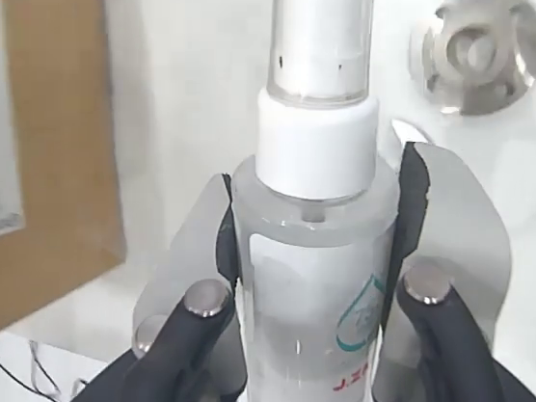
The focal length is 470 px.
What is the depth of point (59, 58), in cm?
24.3
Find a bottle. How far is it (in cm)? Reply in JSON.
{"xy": [315, 201], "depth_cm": 9.2}
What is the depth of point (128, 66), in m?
0.28
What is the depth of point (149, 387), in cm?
7.1
